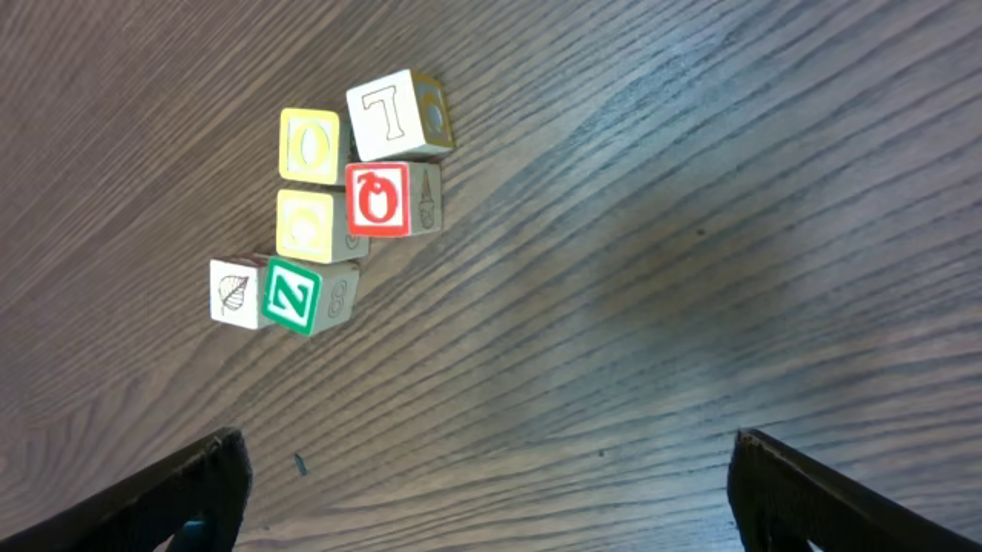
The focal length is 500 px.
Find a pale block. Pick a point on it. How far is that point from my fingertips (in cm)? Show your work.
Where the fingertips would meet: at (485, 456), depth ≈ 9.5 cm
Pale block: at (396, 106), depth ≈ 19.1 cm
Ahead = object depth - fingertip depth = 19.1 - 9.5 = 9.6 cm
Right of the fingertips ≈ -3.4 cm
Down from the fingertips ≈ -9.9 cm
Distance = √(ahead² + right² + down²) = √(9.6² + (-3.4)² + (-9.9)²) = 14.2 cm
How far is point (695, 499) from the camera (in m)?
0.206
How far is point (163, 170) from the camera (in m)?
0.280
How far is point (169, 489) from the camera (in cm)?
7.2
